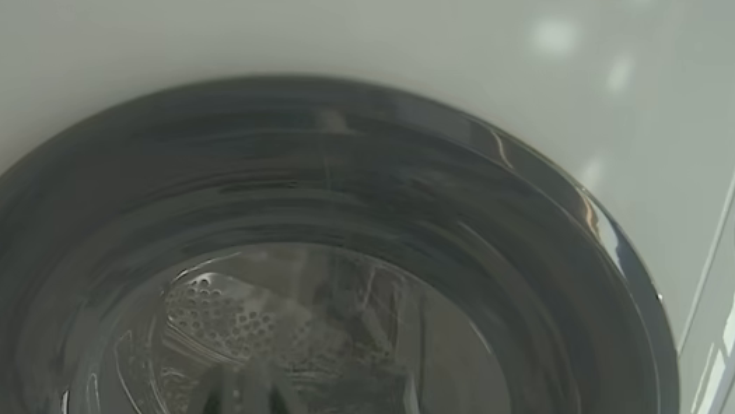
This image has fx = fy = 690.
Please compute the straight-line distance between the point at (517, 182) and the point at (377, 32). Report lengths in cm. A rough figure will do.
10 centimetres

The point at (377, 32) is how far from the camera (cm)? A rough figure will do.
36 centimetres

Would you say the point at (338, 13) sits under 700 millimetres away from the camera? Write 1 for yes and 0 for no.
1

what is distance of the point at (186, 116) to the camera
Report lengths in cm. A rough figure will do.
34 centimetres

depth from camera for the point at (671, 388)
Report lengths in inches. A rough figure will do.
16 inches

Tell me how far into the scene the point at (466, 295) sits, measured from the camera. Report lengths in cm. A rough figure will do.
40 centimetres

